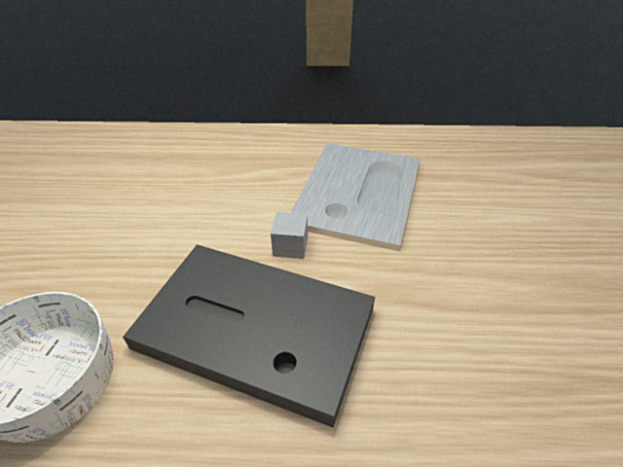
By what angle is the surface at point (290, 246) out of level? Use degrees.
90
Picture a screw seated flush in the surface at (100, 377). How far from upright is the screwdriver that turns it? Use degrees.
83
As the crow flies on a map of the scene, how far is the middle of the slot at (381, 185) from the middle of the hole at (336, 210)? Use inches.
3.2
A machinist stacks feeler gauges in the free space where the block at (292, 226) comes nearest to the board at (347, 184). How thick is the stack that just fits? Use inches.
0.3
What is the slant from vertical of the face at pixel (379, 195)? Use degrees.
90
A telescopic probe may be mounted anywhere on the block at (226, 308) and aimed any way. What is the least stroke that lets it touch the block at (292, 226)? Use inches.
1.2
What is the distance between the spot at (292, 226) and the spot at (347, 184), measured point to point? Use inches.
5.2
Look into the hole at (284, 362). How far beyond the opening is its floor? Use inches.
0.8
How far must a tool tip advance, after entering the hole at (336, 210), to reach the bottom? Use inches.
0.4
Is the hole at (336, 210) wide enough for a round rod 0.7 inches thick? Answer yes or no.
yes
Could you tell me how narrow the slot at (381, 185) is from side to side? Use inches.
2.0
